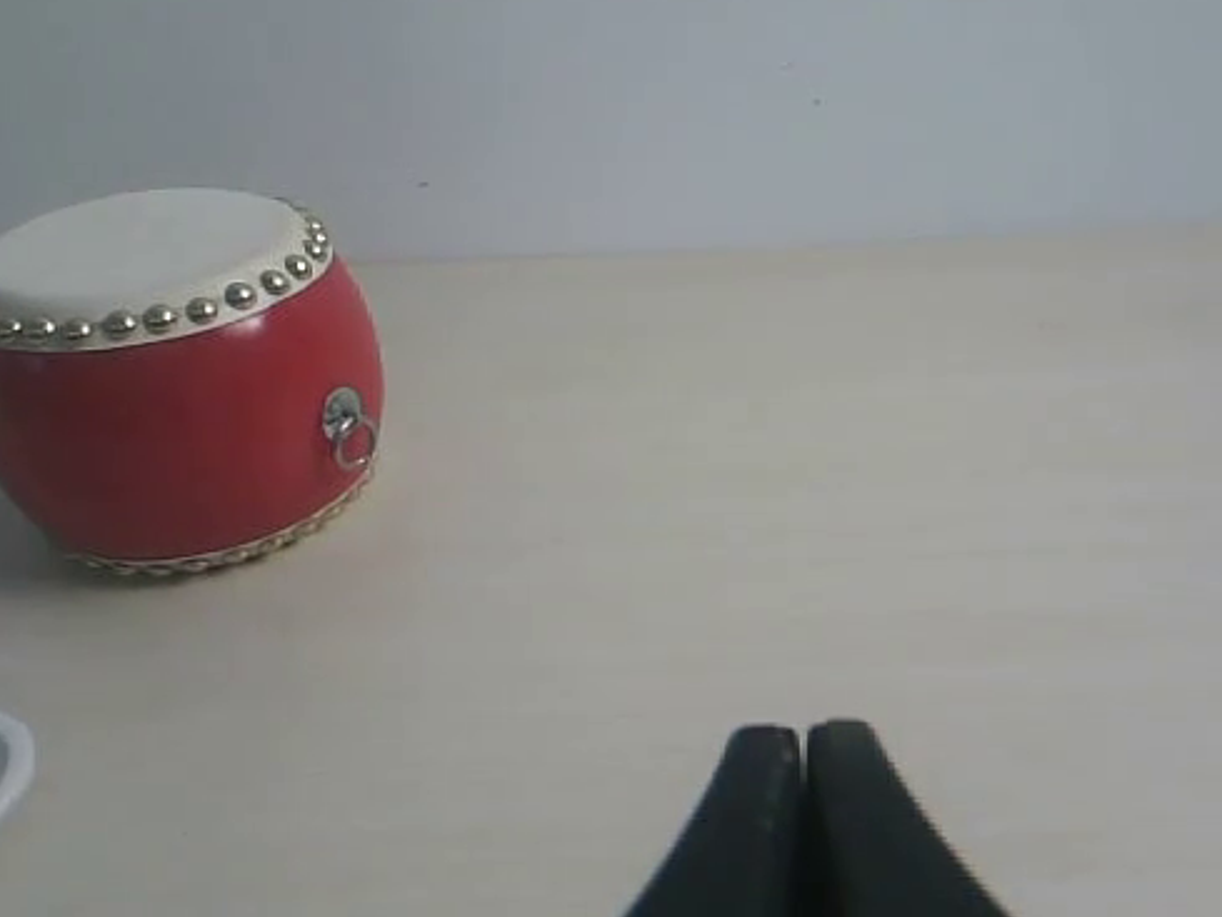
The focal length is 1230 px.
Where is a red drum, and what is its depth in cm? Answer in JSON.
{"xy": [176, 386], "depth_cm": 38.6}
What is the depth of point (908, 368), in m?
0.568
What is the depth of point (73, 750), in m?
0.370
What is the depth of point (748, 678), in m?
0.393
